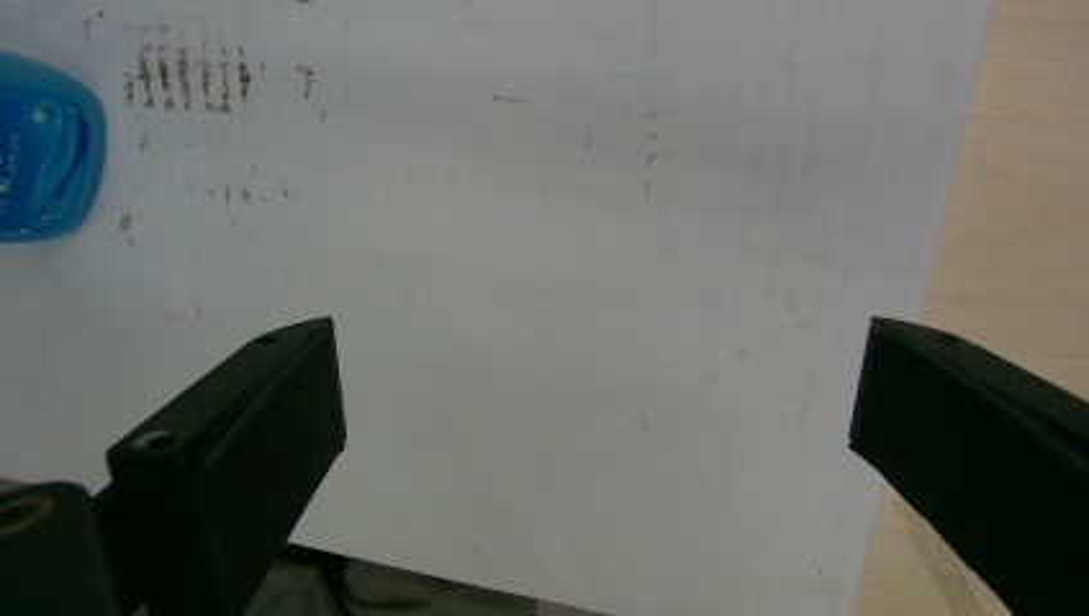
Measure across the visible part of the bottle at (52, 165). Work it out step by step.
Physical size ≈ 8.1 cm
Edges: (52, 68), (52, 237)
Apparent size = 237 - 68 = 169 px
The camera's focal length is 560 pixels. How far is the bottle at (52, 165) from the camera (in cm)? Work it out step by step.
Depth = focal length * physical size / apparent size = 560 * 8.1 / 169 = 26.8 cm
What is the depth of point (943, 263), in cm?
23.0
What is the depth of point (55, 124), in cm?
25.9
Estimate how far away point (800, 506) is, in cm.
24.6
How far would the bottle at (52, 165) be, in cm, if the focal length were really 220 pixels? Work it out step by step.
Depth = focal length * physical size / apparent size = 220 * 8.1 / 169 = 10.5 cm
